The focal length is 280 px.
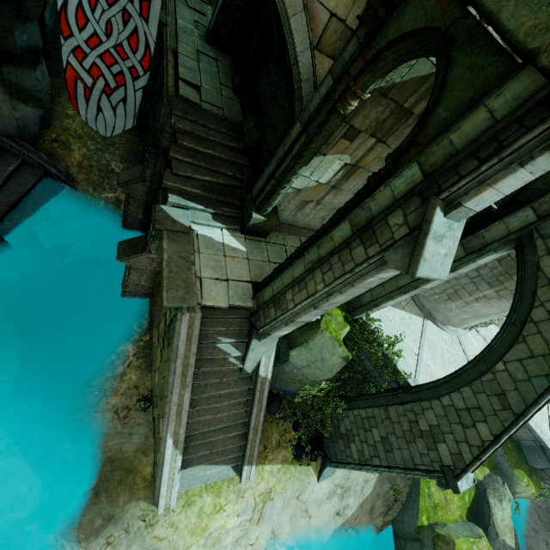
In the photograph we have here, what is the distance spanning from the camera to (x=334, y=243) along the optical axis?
549 centimetres

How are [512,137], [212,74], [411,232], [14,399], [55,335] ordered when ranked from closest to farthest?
1. [512,137]
2. [411,232]
3. [14,399]
4. [55,335]
5. [212,74]

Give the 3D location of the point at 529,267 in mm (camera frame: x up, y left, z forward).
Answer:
(161, -5614, 6059)

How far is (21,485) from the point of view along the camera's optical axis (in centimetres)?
804

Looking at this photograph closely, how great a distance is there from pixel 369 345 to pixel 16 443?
11.7 m

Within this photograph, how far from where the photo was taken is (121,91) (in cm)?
643

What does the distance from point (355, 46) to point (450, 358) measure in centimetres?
1246

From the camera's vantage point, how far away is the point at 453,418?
7043 millimetres

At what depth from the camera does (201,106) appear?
9477mm

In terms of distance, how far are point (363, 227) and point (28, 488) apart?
11.8 meters

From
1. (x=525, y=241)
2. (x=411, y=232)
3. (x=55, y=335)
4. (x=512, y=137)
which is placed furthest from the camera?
(x=55, y=335)

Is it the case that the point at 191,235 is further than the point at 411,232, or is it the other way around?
the point at 191,235

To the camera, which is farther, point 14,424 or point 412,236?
point 14,424

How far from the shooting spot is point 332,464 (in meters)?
10.4

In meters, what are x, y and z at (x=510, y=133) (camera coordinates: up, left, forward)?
(1.66, -2.76, 3.22)

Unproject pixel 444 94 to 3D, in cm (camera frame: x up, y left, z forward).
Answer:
(258, -242, 392)

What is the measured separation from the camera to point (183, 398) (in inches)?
298

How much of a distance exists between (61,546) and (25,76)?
50.7ft

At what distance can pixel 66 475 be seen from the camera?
28.0 feet

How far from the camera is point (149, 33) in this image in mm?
5297

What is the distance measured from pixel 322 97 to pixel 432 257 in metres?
4.47

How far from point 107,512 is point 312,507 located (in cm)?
738

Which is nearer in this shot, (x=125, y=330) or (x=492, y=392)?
(x=492, y=392)
